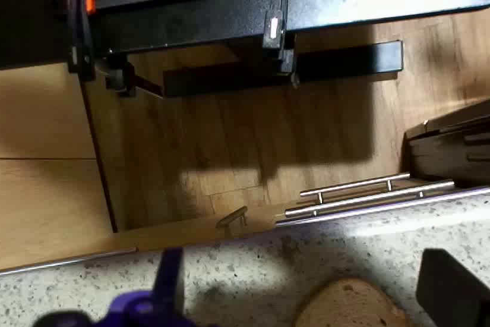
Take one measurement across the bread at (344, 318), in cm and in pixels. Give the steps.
Actual size: about 8.9 cm
Edge pixels: (295, 316), (413, 321)
Size in pixels = sqrt((413 - 295)^2 + (321 - 316)^2) = 118 px
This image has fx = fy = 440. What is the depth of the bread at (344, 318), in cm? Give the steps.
Depth = focal length * actual size / size in pixels = 440 * 8.9 / 118 = 33.2 cm
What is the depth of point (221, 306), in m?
0.388
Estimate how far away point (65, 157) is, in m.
1.134
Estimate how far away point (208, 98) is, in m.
1.266
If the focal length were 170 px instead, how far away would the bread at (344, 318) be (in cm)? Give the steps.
Depth = focal length * actual size / size in pixels = 170 * 8.9 / 118 = 12.8 cm
